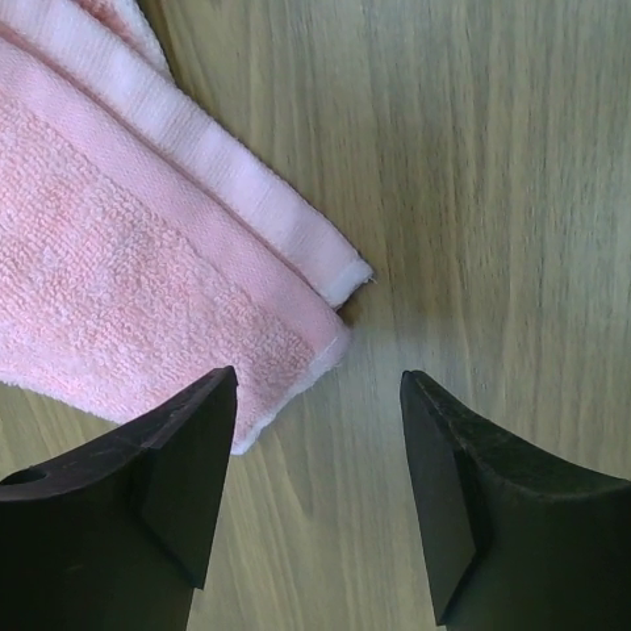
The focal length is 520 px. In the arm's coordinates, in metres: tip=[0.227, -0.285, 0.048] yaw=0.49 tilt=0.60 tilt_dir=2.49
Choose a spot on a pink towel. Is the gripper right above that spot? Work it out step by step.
Pink towel: pixel (99, 263)
Spot straight below the gripper: (335, 353)
Offset right in the picture ≈ -0.073 m
Offset up in the picture ≈ 0.030 m
Picture right, in the arm's axes = (cos(yaw), sin(yaw)) = (cos(0.49), sin(0.49)) = (0.882, 0.471)
Picture up, in the arm's axes = (-sin(yaw), cos(yaw)) = (-0.471, 0.882)
Move = offset right × picture right + offset up × picture up = -0.073 × (0.882, 0.471) + 0.030 × (-0.471, 0.882) = (-0.079, -0.008) m
Goal = tip + move = (0.227, -0.285) + (-0.079, -0.008) = (0.148, -0.293) m
Distance to move = √((-0.079)² + (-0.008)²) = 0.079 m
Lined up (within 0.02 m)? 0.079 ≥ 0.02, so no
